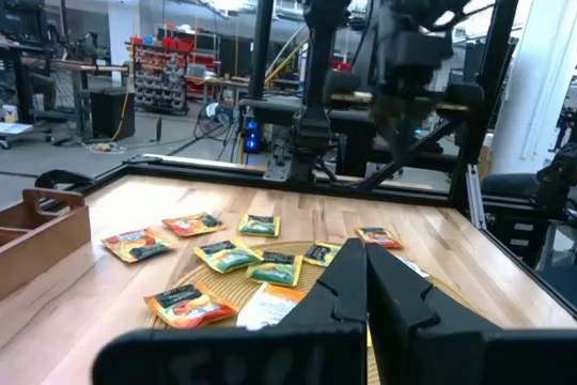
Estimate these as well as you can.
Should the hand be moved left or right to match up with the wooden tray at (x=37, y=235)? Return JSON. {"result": "left"}
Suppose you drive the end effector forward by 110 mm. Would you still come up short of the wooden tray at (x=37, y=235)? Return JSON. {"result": true}
